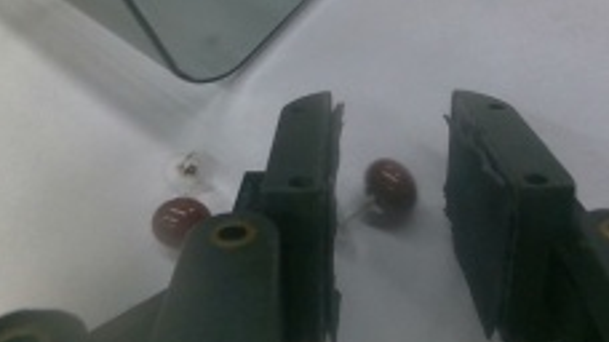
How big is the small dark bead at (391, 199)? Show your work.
Real span ≈ 1.2 cm
Edges: (391, 161), (391, 223)
Apparent span = 223 - 161 = 62 px
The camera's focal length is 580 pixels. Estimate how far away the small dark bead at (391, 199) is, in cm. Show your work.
Distance = focal length · real span / apparent span = 580 · 1.2 / 62 = 11.2 cm
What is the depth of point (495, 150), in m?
0.08
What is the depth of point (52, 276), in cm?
11.7
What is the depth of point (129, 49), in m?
0.15
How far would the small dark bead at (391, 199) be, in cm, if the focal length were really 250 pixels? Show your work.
Distance = focal length · real span / apparent span = 250 · 1.2 / 62 = 4.8 cm
